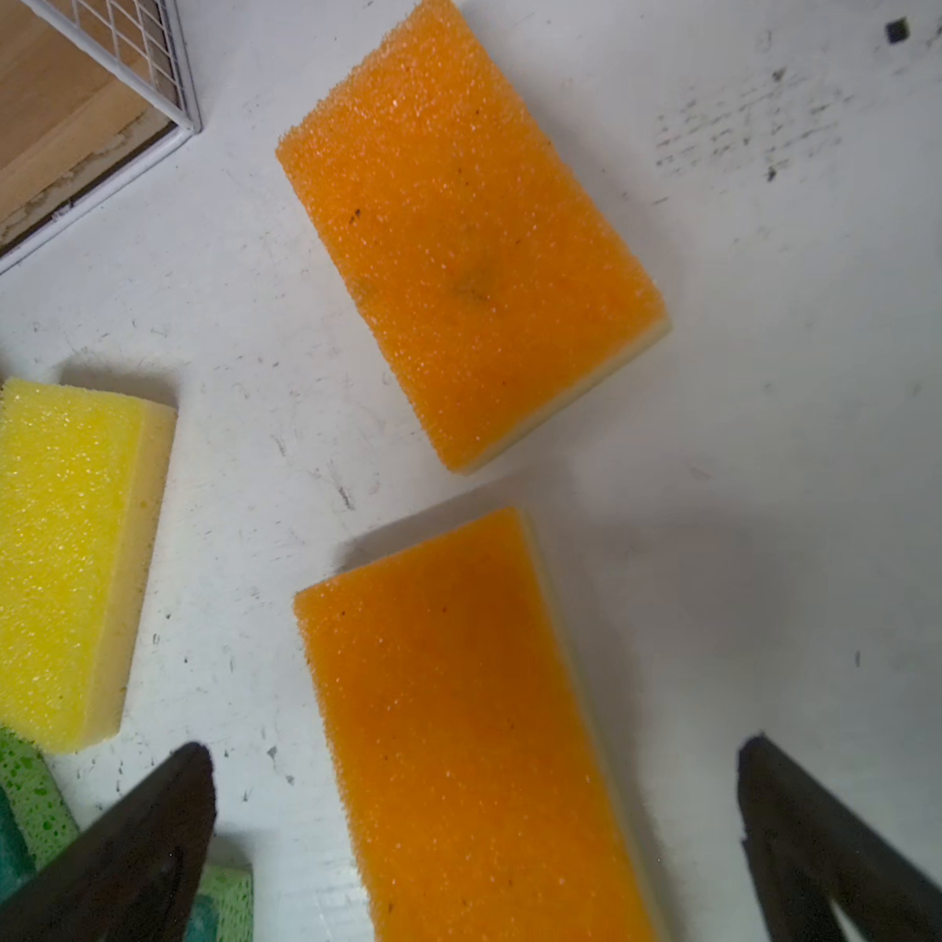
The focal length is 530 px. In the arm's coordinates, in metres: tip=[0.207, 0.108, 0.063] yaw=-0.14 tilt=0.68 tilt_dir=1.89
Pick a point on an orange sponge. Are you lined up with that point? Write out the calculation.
Orange sponge: pixel (432, 637)
Spot straight below the gripper: (523, 702)
Error right in the image ≈ -0.024 m
Error up in the image ≈ 0.014 m
Image right, in the arm's axes = (cos(yaw), sin(yaw)) = (cos(-0.14), sin(-0.14)) = (0.990, -0.140)
Image up, in the arm's axes = (-sin(yaw), cos(yaw)) = (0.140, 0.990)
Move = error right * image right + error up * image up = -0.024 * (0.990, -0.140) + 0.014 * (0.140, 0.990) = (-0.022, 0.017) m
Goal = tip + move = (0.207, 0.108) + (-0.022, 0.017) = (0.185, 0.125) m
Distance to move = sqrt((-0.022)^2 + 0.017^2) = 0.028 m
Lined up (within 0.02 m)? 0.028 >= 0.02, so no
